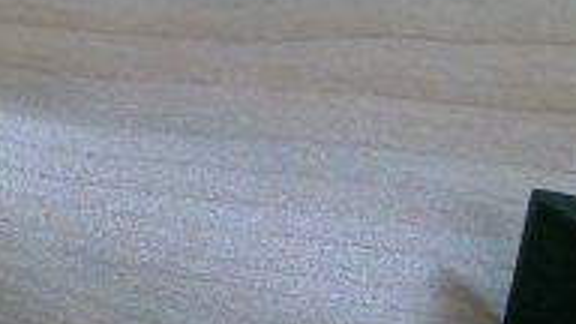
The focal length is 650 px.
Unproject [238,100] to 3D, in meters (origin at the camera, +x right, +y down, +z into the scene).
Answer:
(-0.012, -0.015, 0.157)

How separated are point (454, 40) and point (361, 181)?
4.9cm

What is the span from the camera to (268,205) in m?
0.145

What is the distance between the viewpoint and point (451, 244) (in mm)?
147

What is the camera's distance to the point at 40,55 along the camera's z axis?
0.155 meters

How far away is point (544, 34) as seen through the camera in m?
0.180

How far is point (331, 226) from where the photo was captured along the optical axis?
145 millimetres

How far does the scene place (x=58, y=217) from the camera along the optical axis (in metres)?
0.135

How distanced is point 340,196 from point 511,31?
0.220 feet

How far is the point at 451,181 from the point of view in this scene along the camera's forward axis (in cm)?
15.5

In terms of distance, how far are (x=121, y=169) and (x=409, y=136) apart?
0.067 m

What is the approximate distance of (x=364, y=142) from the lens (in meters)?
0.156

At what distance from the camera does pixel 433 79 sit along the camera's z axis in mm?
169

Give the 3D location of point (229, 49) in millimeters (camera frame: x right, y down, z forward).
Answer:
(-15, -28, 164)

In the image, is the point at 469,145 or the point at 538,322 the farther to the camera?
the point at 469,145

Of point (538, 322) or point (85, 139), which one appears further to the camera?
point (85, 139)

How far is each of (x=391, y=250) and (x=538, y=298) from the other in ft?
0.153

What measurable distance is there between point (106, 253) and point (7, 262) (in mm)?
21

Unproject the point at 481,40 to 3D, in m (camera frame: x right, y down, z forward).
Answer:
(0.047, -0.030, 0.177)

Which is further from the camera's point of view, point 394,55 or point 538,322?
point 394,55

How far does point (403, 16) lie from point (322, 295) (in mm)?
79
